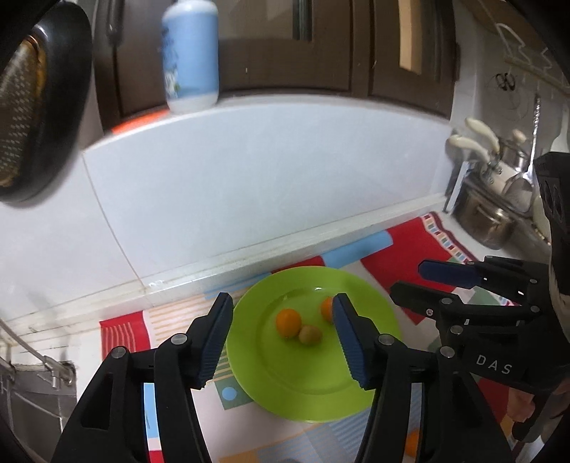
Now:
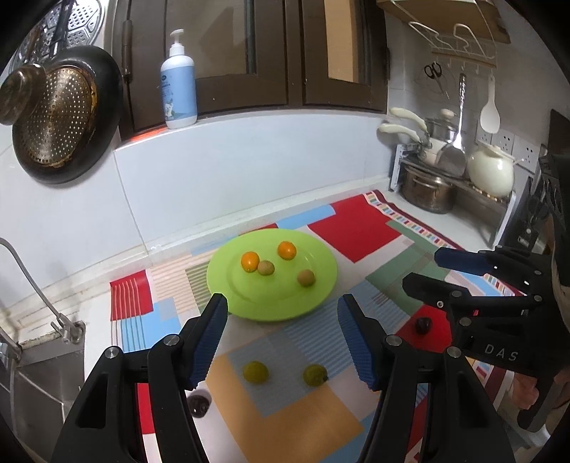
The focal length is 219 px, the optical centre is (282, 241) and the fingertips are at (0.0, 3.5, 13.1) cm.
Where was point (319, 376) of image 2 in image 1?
out of view
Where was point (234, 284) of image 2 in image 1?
[263, 347]
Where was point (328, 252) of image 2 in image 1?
[385, 303]
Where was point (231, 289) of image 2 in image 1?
[258, 355]
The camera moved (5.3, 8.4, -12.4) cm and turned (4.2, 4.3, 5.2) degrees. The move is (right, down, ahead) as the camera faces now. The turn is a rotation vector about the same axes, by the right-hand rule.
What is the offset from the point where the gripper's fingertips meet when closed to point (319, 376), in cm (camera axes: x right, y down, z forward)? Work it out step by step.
In image 1: out of view, so can't triangulate
Depth by eye ~ 20.8 cm
Right of the camera ~ 4.1 cm
Down from the camera ~ 14.9 cm
Offset = (right, down, depth) - fingertips = (4.1, 14.9, 20.8) - (0.0, 3.5, 13.1) = (4.1, 11.4, 7.7) cm
Would the fingertips close on that exact spot? no
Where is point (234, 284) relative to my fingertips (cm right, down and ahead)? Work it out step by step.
In image 1: (263, 347)
Lens distortion: too large to triangulate
Depth by eye ~ 34.9 cm
Right of the camera ~ -7.9 cm
Down from the camera ~ 7.0 cm
Offset = (right, down, depth) - fingertips = (-7.9, 7.0, 34.9) - (0.0, 3.5, 13.1) = (-7.9, 3.5, 21.8) cm
Would the fingertips close on that exact spot? no
